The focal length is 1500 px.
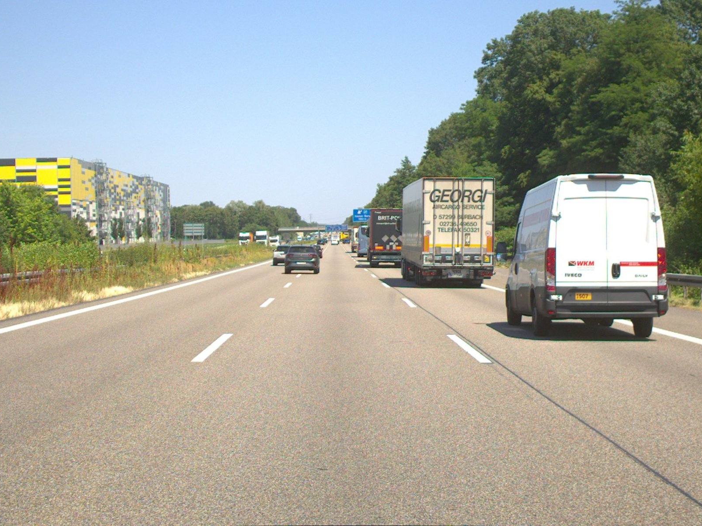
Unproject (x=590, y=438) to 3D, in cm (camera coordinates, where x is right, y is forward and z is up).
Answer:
(194, 1214, -141)

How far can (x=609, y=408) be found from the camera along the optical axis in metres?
14.4

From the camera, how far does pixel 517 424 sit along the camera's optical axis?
1302cm

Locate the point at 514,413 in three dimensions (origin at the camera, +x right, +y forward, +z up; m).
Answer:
(1.52, 13.93, -1.39)

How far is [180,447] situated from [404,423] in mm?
2416

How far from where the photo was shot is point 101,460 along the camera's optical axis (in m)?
10.7

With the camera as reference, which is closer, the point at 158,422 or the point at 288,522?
the point at 288,522

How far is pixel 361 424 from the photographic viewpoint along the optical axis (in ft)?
42.5

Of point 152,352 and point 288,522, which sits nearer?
point 288,522

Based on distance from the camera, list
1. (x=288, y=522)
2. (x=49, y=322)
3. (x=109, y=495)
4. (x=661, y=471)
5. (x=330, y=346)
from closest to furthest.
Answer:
1. (x=288, y=522)
2. (x=109, y=495)
3. (x=661, y=471)
4. (x=330, y=346)
5. (x=49, y=322)

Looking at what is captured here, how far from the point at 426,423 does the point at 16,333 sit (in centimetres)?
1401

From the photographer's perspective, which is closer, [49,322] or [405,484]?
[405,484]

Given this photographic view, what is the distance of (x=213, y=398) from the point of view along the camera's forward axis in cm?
1522

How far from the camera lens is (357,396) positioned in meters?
15.5

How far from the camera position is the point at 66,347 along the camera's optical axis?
2246 cm

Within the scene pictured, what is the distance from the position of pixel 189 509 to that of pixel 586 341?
16344 mm

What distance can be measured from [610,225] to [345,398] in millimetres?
8747

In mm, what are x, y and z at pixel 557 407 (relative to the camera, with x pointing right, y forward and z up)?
(1982, 14445, -1380)

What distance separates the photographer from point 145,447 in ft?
37.8

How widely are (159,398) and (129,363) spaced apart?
4.30 m

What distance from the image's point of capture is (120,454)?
36.8ft

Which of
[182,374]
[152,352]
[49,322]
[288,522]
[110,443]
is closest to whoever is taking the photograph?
[288,522]

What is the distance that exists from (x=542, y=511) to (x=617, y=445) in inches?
128
